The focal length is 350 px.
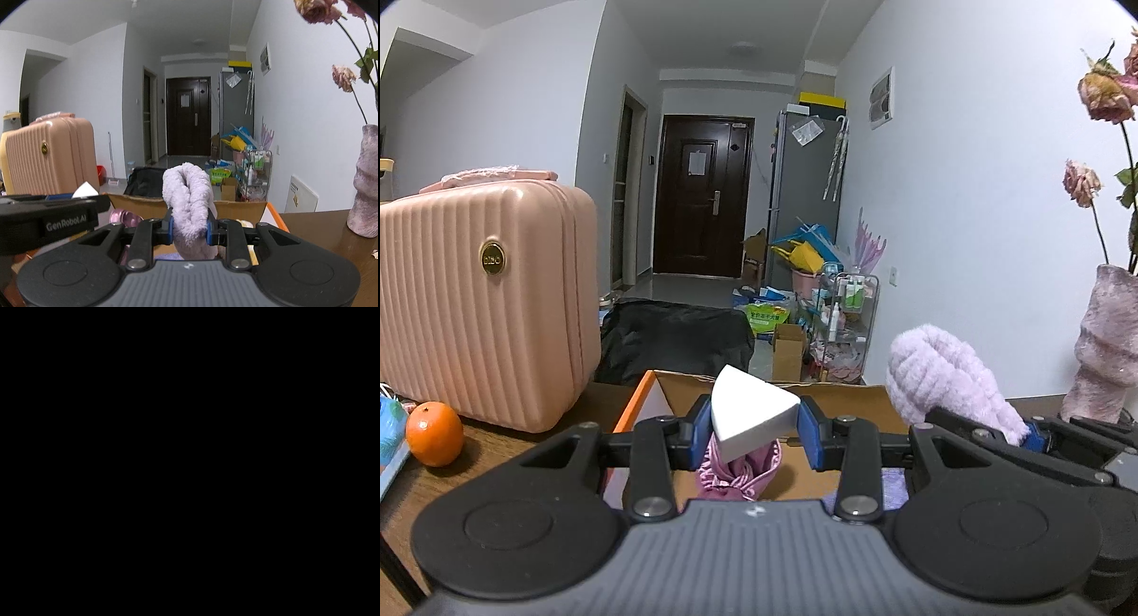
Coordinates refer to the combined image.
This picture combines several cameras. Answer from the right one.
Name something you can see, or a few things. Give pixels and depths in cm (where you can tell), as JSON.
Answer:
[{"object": "pink ribbed suitcase", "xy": [480, 303], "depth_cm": 23.2}, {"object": "lilac fluffy cloth", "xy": [944, 379], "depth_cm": 16.6}, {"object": "orange", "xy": [435, 434]}, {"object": "wooden table", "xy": [494, 448], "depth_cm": 25.6}, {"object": "open cardboard box", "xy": [683, 386], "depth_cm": 32.0}, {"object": "pink satin scrunchie", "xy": [738, 467]}]

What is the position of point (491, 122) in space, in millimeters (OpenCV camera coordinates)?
(-2131, -1562, 1914)

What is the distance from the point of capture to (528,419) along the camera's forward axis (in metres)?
0.267

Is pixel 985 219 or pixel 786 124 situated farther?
pixel 786 124

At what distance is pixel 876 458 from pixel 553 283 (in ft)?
0.911

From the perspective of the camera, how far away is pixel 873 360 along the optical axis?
1.846 metres

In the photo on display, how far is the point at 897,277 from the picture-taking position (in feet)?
5.340

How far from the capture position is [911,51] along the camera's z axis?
1.317 m

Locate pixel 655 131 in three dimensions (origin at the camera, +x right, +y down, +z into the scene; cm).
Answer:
(-127.9, -232.0, 388.6)

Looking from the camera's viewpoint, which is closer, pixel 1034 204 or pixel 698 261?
pixel 1034 204

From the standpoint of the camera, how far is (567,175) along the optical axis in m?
2.149

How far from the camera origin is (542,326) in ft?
0.835

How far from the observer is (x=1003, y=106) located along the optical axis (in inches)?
29.96

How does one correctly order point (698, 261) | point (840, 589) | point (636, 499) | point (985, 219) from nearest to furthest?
point (840, 589), point (636, 499), point (985, 219), point (698, 261)

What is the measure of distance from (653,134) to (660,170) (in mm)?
514

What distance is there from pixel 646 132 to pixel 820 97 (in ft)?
6.745

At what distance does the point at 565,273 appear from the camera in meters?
0.279

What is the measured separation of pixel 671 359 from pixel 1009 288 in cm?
104.7
